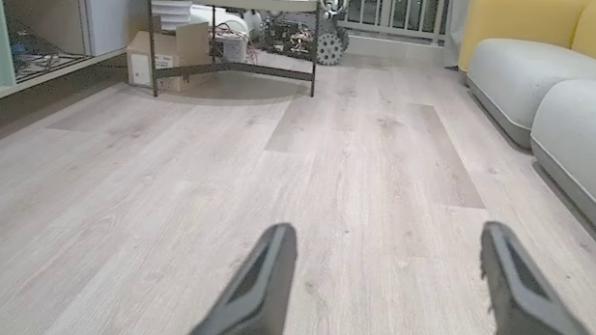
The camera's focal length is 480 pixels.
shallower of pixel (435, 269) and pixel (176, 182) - pixel (435, 269)
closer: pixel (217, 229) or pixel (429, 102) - pixel (217, 229)
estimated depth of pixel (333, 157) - 1.66 m
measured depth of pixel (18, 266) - 1.05 m
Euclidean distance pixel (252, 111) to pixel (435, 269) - 1.25 m
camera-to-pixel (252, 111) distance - 2.10 m
